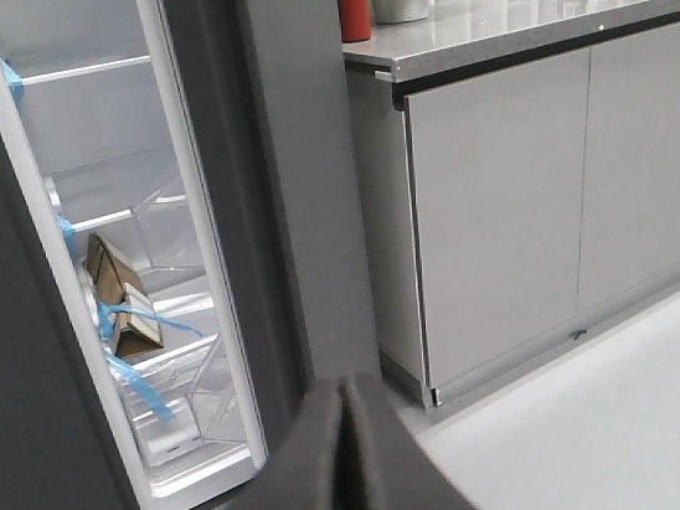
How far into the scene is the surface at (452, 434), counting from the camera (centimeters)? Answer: 140.0 centimeters.
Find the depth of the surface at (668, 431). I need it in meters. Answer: 1.327 meters.
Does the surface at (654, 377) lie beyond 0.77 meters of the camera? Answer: Yes.
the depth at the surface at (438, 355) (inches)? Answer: 53.8 inches.
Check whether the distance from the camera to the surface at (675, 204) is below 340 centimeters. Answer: Yes.
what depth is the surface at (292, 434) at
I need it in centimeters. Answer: 8.8 centimeters.
